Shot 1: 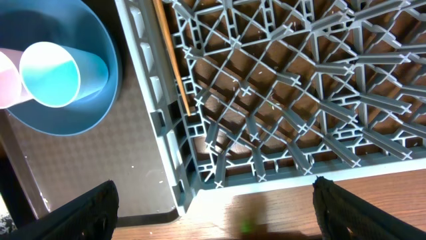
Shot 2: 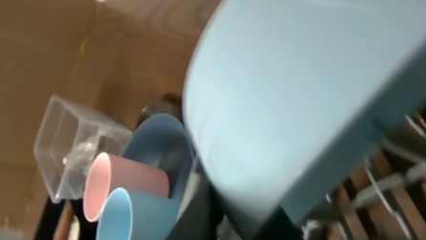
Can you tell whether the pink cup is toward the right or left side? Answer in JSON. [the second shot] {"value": "left"}
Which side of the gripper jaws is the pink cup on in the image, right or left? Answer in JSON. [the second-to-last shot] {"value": "left"}
